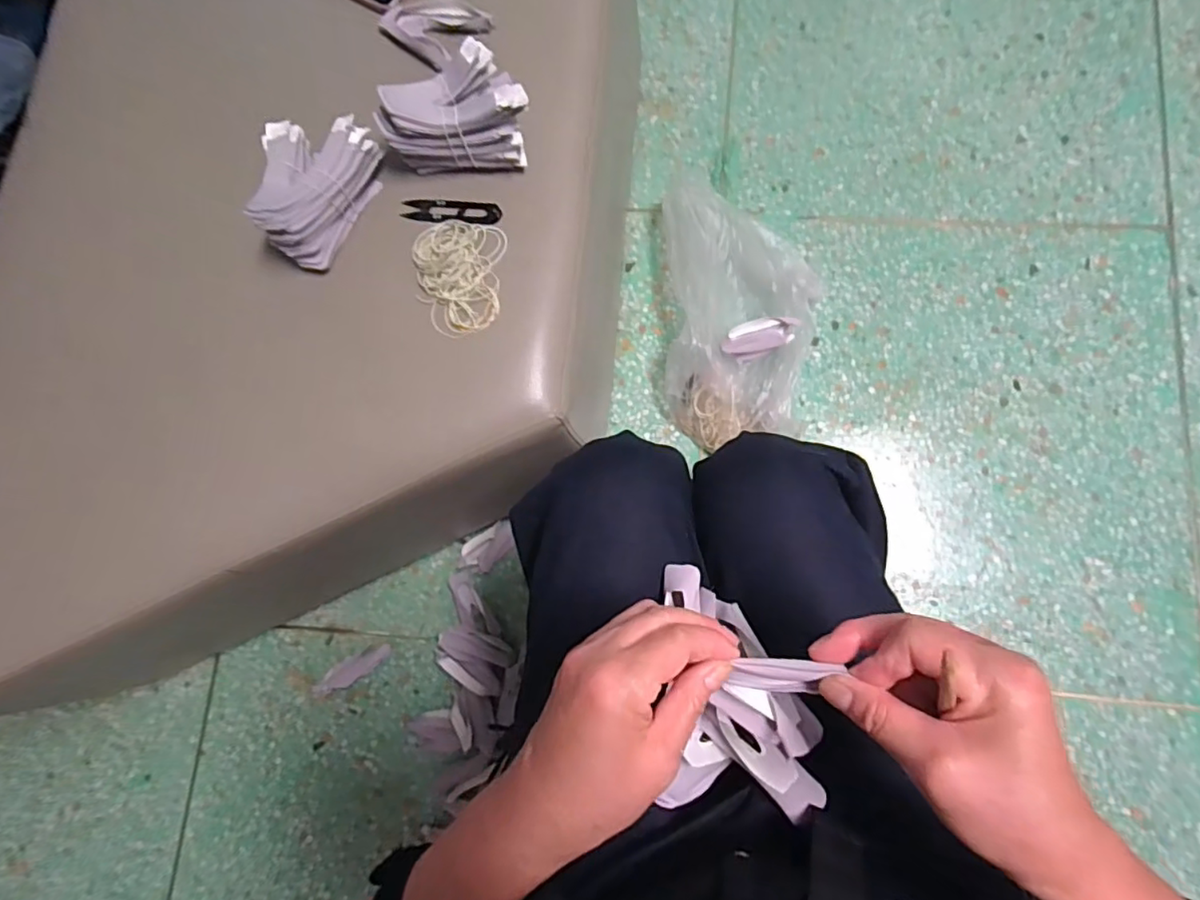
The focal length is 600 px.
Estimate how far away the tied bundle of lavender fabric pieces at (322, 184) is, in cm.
56.2
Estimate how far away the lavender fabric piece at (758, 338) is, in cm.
86.9
